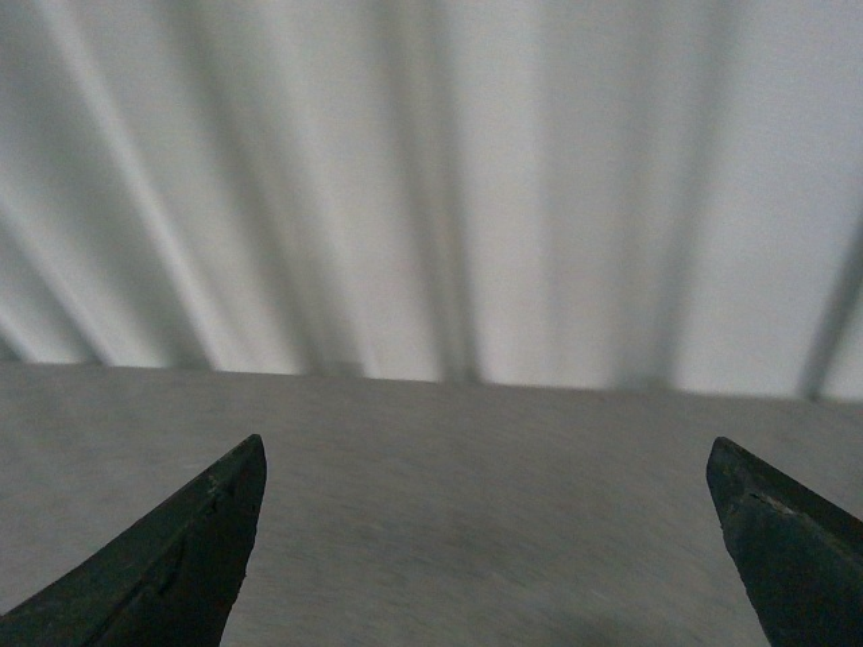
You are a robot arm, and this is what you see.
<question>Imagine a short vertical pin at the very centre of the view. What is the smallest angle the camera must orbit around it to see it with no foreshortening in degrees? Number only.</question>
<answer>35</answer>
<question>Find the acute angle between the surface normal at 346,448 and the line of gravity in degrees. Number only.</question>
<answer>0</answer>
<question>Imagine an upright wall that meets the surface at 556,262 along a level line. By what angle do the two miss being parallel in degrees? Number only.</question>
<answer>1</answer>
